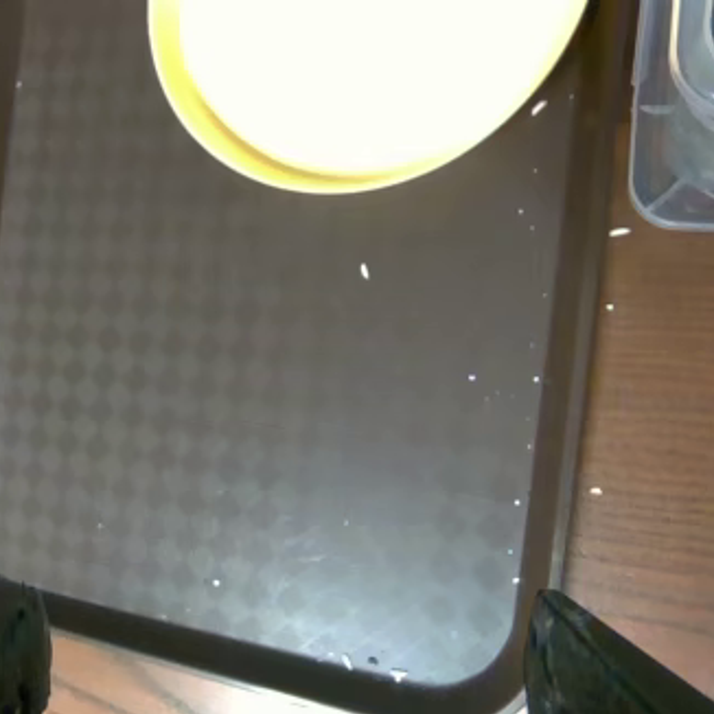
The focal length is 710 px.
Looking down the gripper's axis, the fingertips are behind the round pale-yellow plate @ x=281, y=55 by 0.272m.
The horizontal offset in the image from the tool tip to the black tray @ x=263, y=430 is 0.008m to the left.
The end-effector-frame vertical offset from the gripper line to the round pale-yellow plate @ x=281, y=55 comes out to 0.076m up.
